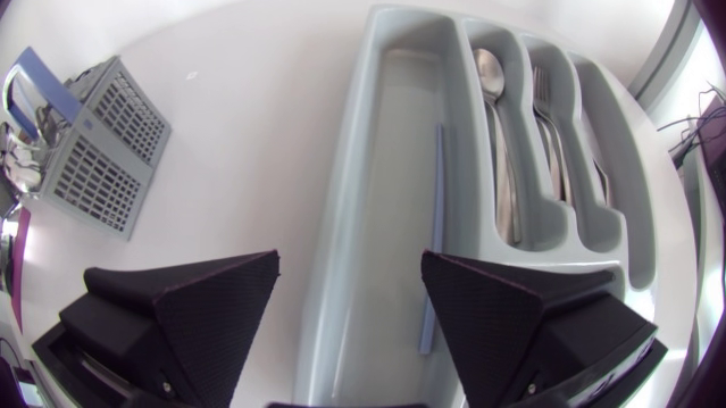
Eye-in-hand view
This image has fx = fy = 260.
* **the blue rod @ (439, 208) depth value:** 7 inches
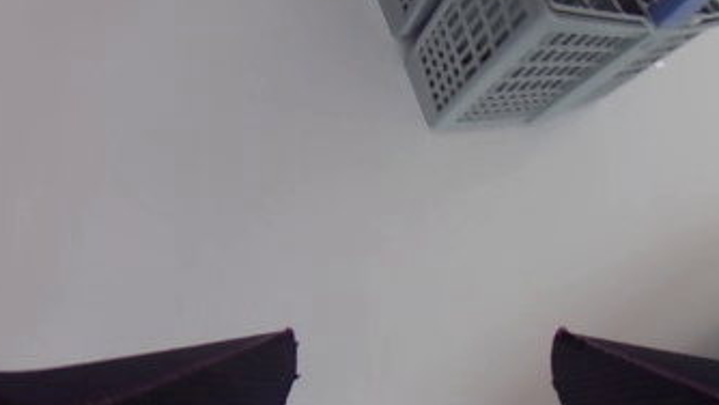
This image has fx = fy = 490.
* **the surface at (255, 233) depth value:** 9 inches
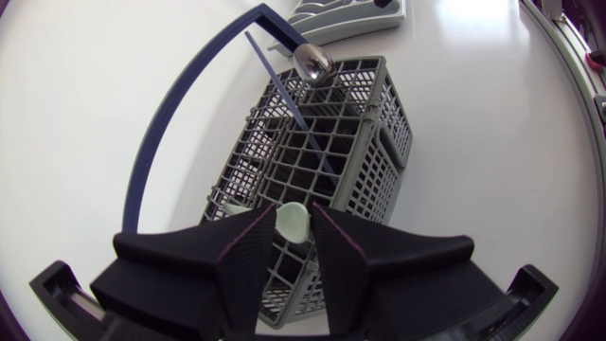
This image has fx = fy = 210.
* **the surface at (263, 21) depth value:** 6 inches
